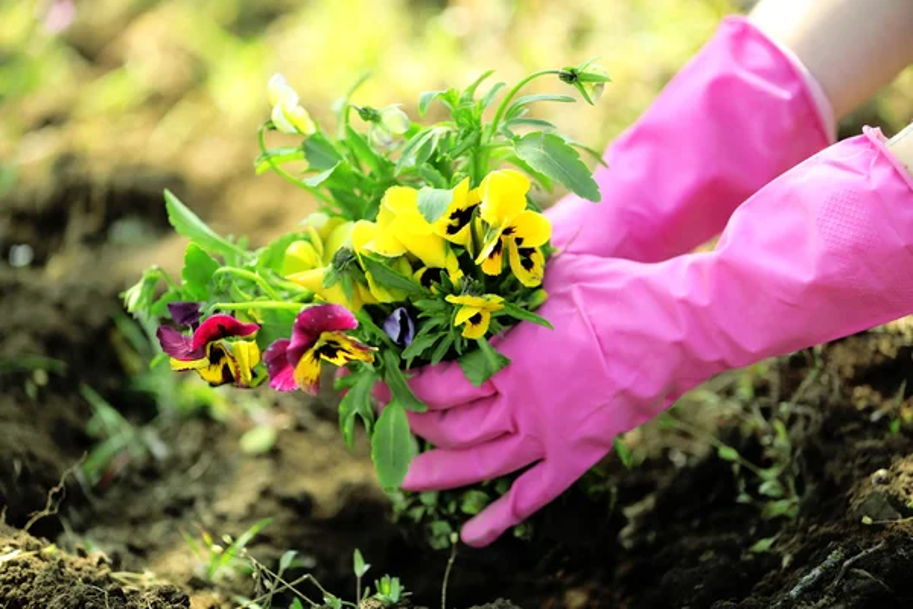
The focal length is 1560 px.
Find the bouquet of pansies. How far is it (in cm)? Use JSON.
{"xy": [381, 255], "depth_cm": 80.1}
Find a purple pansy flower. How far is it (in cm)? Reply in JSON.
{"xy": [314, 347], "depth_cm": 77.4}
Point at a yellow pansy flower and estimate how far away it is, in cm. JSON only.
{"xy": [512, 229], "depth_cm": 78.6}
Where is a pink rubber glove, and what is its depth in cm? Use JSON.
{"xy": [699, 151], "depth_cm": 93.2}
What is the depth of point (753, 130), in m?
0.926
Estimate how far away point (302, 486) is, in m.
1.025
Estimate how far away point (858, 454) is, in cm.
89.6
